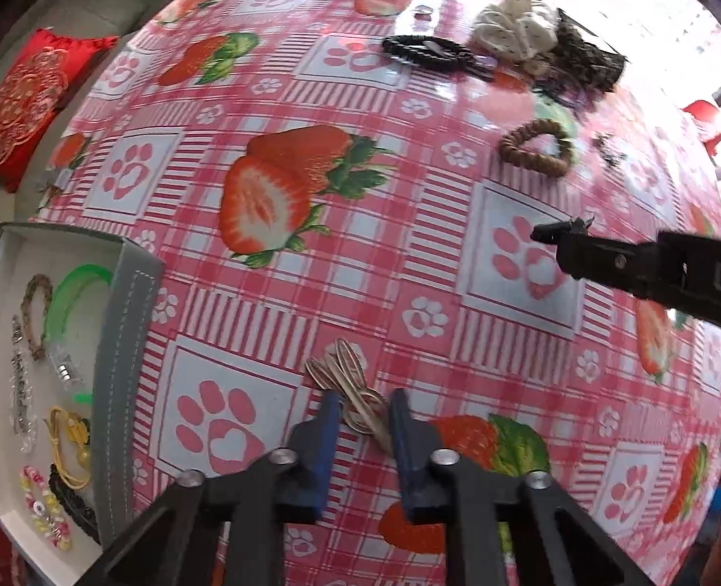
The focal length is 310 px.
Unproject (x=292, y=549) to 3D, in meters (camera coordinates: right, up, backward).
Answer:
(-0.034, -0.125, -0.108)

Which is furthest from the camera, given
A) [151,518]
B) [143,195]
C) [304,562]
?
[143,195]

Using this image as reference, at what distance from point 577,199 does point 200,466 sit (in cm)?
26.0

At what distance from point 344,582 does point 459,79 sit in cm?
31.4

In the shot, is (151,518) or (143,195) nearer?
(151,518)

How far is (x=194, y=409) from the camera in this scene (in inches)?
4.83

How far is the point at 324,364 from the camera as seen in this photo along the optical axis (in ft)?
0.42

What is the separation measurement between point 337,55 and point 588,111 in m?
0.21

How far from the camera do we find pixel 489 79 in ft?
0.56

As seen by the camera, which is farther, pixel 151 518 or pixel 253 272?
pixel 253 272

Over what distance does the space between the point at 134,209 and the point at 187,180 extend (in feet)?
0.13

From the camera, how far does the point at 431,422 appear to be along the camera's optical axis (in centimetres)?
12.4

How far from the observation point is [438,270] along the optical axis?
138mm

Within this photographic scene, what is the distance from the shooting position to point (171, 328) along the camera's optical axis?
131mm

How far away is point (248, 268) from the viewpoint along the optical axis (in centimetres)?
13.7

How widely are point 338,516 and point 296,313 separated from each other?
96mm

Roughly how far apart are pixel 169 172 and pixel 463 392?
20.3 cm

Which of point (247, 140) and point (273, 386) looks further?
point (247, 140)

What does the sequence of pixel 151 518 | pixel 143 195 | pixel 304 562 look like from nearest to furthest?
pixel 151 518, pixel 304 562, pixel 143 195

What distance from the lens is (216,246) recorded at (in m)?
0.14

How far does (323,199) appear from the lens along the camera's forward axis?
0.475 ft

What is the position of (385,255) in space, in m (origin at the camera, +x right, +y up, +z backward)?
(0.012, 0.017, -0.139)

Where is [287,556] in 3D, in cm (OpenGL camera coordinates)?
(-3.7, -12.9, -10.7)
